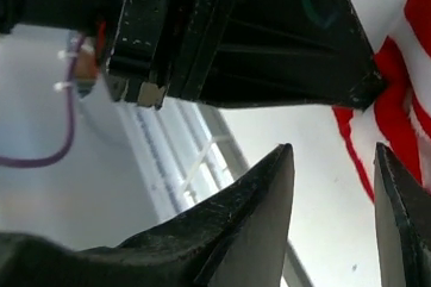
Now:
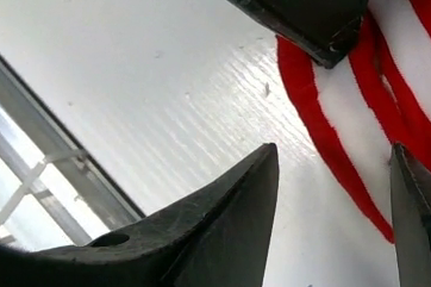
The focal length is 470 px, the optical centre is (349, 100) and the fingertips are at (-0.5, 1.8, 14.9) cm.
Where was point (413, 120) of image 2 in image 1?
out of view
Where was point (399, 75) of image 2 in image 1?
[422, 106]
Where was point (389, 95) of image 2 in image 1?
[414, 126]
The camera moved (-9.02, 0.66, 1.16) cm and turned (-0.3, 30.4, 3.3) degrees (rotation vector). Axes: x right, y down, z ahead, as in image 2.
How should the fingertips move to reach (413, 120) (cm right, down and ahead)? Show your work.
In image 1: out of view, so can't triangulate
Depth by eye ≈ 16.1 cm
Right of the camera = (x − centre x) × depth ÷ focal length = (413 − 349) × 16.1 ÷ 470 = 2.2 cm
Down from the camera = (y − centre y) × depth ÷ focal length = (120 − 100) × 16.1 ÷ 470 = 0.7 cm
Offset = (right, down, depth) − fingertips = (2.2, 0.7, 16.1) − (-0.5, 1.8, 14.9) = (2.7, -1.1, 1.2) cm
Between the fingers? no
